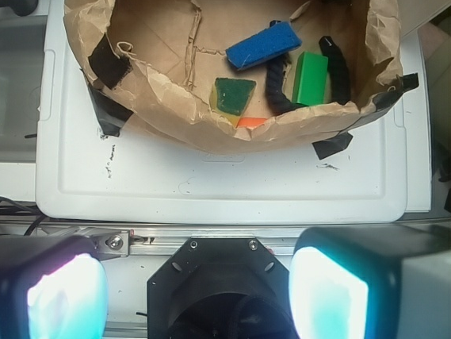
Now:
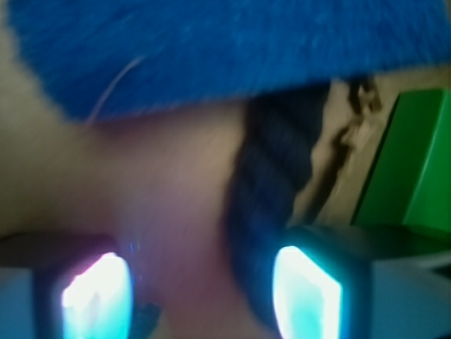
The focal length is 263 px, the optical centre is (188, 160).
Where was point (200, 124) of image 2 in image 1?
[246, 73]
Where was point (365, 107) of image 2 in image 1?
[287, 62]
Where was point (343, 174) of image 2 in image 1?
[284, 78]
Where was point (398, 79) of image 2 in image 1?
[297, 54]
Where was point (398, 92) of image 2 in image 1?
[298, 57]
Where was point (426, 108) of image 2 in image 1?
[302, 57]
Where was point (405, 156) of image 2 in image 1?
[299, 70]
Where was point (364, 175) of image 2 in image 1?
[293, 79]
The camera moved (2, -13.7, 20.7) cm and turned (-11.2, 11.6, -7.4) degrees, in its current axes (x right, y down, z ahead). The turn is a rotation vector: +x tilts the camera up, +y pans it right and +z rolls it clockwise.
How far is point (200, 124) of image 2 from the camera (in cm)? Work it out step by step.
Same point in image 1: (246, 73)
Lens distortion: small
With the camera's turn undone = (246, 73) rotated by (11.2, -11.6, 7.4) degrees = (209, 20)
Shift in y = 20 - 124 = -104 px
Pixels from centre = 20 - 160 = -140 px
Depth = (focal length · move down - pixels from centre · move ahead) / shift = (263 · (-13.7) - (-140) · 20.7) / (-104) = (-3603.1 - (-2898)) / (-104) = -705.1 / (-104) = 6.8 cm
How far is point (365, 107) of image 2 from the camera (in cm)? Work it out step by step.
Same point in image 1: (287, 62)
Lens distortion: too large to triangulate
Depth ≈ 7.0 cm
